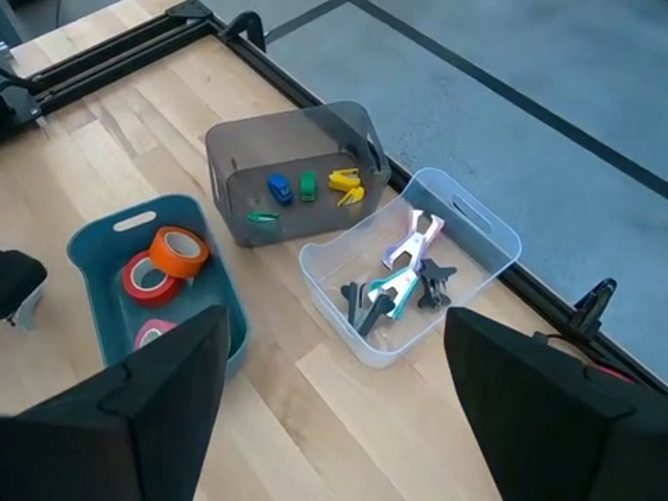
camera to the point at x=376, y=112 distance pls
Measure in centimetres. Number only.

189.1

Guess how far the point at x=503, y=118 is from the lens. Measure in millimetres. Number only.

1894

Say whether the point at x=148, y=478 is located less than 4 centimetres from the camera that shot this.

no

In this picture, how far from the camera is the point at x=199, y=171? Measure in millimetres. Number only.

599

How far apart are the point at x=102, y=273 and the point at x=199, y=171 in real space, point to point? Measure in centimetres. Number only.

19.0

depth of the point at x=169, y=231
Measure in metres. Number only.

0.489

